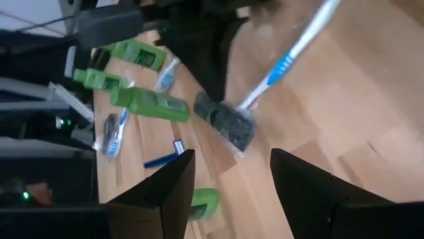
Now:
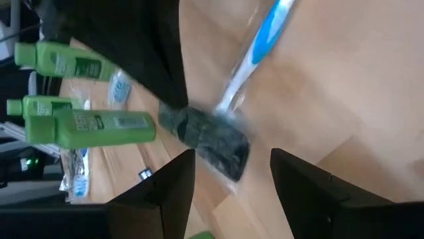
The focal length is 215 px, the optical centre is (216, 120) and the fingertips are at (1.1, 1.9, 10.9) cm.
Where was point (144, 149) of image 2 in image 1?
[176, 126]
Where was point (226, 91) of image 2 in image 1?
[247, 98]
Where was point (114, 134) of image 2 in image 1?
[163, 110]
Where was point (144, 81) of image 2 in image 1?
[199, 78]
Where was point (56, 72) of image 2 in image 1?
[124, 57]
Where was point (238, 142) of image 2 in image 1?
[248, 129]
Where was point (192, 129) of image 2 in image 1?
[220, 116]
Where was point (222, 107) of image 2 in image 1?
[242, 107]
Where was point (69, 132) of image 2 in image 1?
[138, 103]
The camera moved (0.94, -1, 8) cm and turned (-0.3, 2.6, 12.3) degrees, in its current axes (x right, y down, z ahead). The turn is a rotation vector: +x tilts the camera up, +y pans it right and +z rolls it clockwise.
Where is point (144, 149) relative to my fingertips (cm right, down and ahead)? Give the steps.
Match in image 1: (176, 126)
Lens distortion: small
Without the rotation = (176, 126) rotated by (0.3, -2.6, -12.3) degrees = (168, 134)
Parallax in x = 168 - 144 = 24 px
Pixels from centre = 168 - 216 = -48 px
Depth = (focal length × move right - pixels from centre × move ahead) / parallax = (215 × 0.94 - (-48) × 8) / 24 = (202.1 - (-384)) / 24 = 586.1 / 24 = 24.4 cm
Right of the camera = (x - centre x) × depth / focal length = (144 - 216) × 24.4 / 215 = -8.2 cm
Down from the camera = (y - centre y) × depth / focal length = (149 - 120) × 24.4 / 215 = 3.3 cm
Offset = (right, down, depth) - fingertips = (-8.2, 3.3, 24.4) - (1.1, 1.9, 10.9) = (-9.3, 1.4, 13.5) cm
Is that point where the fingertips would close? no
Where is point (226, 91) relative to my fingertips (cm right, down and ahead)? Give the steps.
Match in image 1: (247, 98)
Lens distortion: small
Without the rotation = (247, 98) rotated by (0.3, -2.6, -12.3) degrees = (232, 92)
Parallax in x = 232 - 226 = 6 px, too small to triangulate
Estimated depth ≈ 14.1 cm
Right of the camera = (x - centre x) × depth / focal length = (226 - 216) × 14.1 / 215 = 0.7 cm
Down from the camera = (y - centre y) × depth / focal length = (91 - 120) × 14.1 / 215 = -1.9 cm
Offset = (right, down, depth) - fingertips = (0.7, -1.9, 14.1) - (1.1, 1.9, 10.9) = (-0.4, -3.8, 3.2) cm
Is that point where the fingertips would close? no
